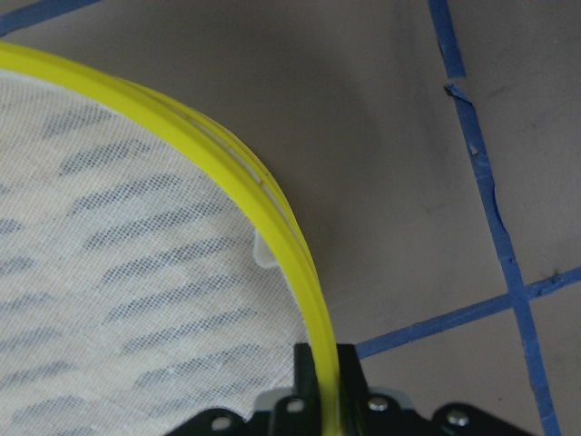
- Need the farther of the point at (68, 73) and the point at (264, 75) from the camera.
[1] the point at (264, 75) [2] the point at (68, 73)
- 1
- i need the depth for the point at (216, 28)
[1] 8.8 inches [2] 3.6 inches [3] 5.6 inches [4] 2.3 inches
- 1
- What's the z-distance of the point at (371, 49) from the camera?
[1] 4.5 inches [2] 9.0 inches
- 2
- How far is the point at (371, 49) to the point at (457, 262)?
[1] 5.2 inches [2] 3.6 inches [3] 10.8 inches [4] 7.5 inches
- 1
- Guess how far the point at (461, 19) is from the lens.
[1] 5.9 inches [2] 9.0 inches [3] 2.6 inches [4] 3.9 inches
- 2
